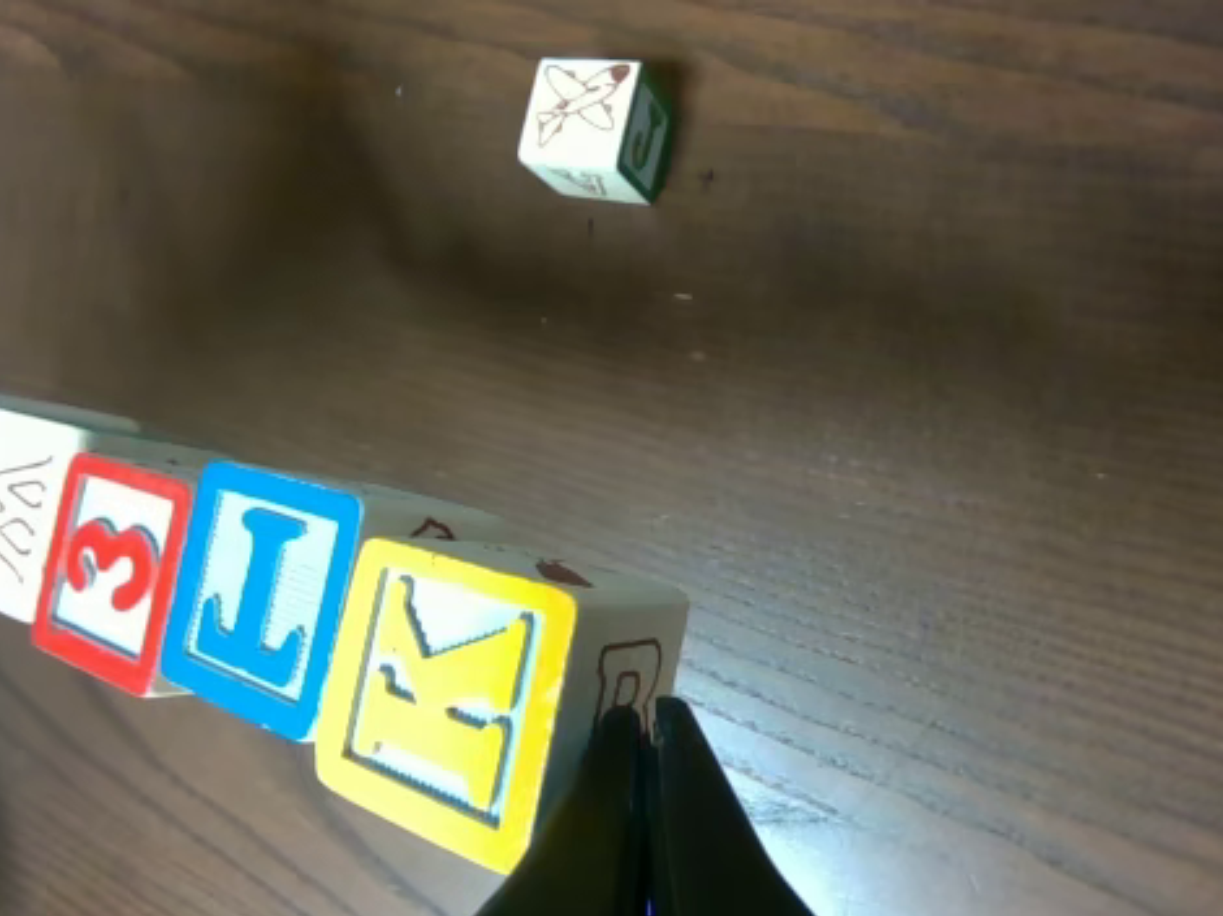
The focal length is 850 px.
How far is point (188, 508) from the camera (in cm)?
11.1
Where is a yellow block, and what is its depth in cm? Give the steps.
Pixel: (448, 664)
Opposite edges: (411, 827), (476, 565)
Span in pixels = √((476 - 411)² + (827 - 565)²) = 270 px
True span ≈ 2.8 cm
Distance from the camera = focal length × true span / span in pixels = 850 × 2.8 / 270 = 8.8 cm
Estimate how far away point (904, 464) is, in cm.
21.6
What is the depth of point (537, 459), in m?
0.251
